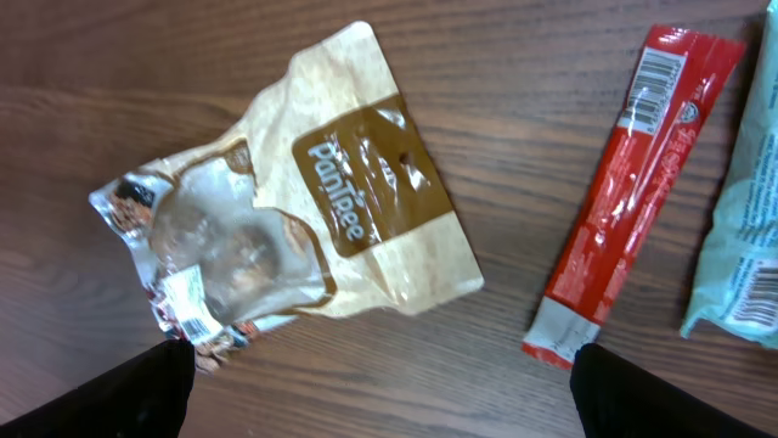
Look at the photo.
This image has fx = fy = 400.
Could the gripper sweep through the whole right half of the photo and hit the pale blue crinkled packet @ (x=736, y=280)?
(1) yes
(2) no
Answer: 1
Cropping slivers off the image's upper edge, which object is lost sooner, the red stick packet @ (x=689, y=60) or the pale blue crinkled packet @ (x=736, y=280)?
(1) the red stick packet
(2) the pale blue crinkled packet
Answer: 1
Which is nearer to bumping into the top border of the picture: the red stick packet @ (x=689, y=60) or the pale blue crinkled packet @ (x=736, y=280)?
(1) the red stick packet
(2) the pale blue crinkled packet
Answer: 1
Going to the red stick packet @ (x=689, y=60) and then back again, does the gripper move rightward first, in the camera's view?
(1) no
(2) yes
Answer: 2
